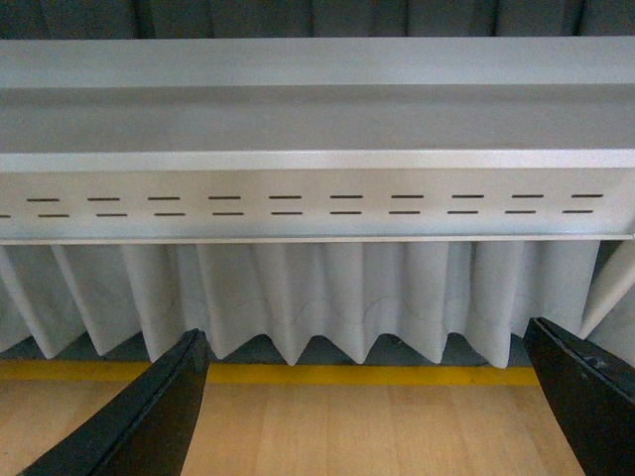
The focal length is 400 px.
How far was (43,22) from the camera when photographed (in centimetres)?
54.7

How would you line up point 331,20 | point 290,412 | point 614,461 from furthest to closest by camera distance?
1. point 290,412
2. point 331,20
3. point 614,461

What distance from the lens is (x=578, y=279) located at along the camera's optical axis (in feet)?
2.255

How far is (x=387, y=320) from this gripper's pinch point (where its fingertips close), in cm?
71.8

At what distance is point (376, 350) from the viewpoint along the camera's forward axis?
79.1 centimetres

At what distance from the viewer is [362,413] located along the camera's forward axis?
719 mm

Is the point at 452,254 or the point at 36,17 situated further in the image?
the point at 452,254

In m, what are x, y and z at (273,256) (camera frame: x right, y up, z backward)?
(-0.080, -0.024, -0.709)

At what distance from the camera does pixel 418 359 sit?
2.531ft

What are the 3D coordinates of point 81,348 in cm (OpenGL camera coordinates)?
(-47.5, -21.3, -78.8)

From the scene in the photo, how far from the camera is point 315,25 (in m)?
0.548

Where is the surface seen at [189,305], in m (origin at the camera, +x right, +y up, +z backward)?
(-0.257, -0.126, -0.787)

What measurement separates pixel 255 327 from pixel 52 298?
0.413m

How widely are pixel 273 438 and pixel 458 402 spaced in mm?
344

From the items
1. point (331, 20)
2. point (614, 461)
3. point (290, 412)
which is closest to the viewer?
point (614, 461)

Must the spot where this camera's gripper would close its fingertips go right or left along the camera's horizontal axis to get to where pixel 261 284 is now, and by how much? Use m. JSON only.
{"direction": "left", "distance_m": 0.116}

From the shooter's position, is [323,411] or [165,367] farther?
[323,411]

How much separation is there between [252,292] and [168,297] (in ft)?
0.515

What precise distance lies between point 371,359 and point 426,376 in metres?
0.108

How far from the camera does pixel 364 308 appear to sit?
2.543ft

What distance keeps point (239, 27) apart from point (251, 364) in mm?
589

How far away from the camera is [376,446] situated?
2.217 ft

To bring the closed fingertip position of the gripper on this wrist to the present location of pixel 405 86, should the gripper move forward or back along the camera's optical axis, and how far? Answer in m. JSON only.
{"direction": "forward", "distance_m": 0.427}

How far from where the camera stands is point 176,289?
2.481 ft

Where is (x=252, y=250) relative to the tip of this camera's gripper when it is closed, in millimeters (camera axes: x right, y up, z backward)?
(-130, 8, -641)

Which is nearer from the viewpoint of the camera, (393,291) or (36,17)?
(36,17)
